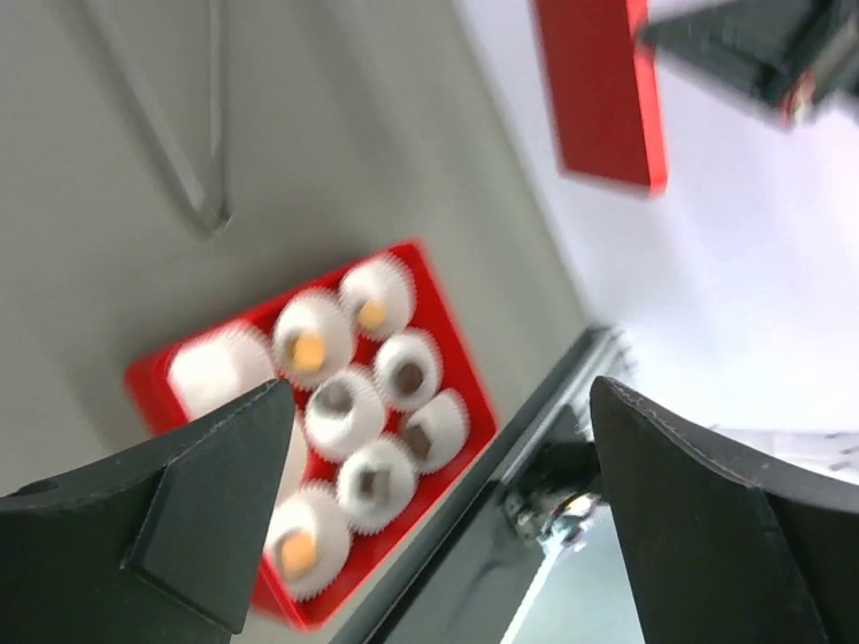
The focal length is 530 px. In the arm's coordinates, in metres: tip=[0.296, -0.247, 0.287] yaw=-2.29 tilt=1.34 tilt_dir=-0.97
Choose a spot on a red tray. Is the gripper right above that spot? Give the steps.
Red tray: pixel (148, 385)
Where the gripper would land: (140, 458)
Error right in the image ≈ -0.013 m
Error up in the image ≈ 0.039 m
Image right, in the arm's axes = (cos(yaw), sin(yaw)) = (cos(-2.29), sin(-2.29)) = (-0.659, -0.752)
Image up, in the arm's axes = (-sin(yaw), cos(yaw)) = (0.752, -0.659)
Move = error right * image right + error up * image up = -0.013 * (-0.659, -0.752) + 0.039 * (0.752, -0.659) = (0.038, -0.016) m
Goal = tip + move = (0.296, -0.247) + (0.038, -0.016) = (0.334, -0.263) m
Length of the move = sqrt(0.038^2 + (-0.016)^2) = 0.041 m
Lined up (within 0.02 m)? 0.041 >= 0.02, so no
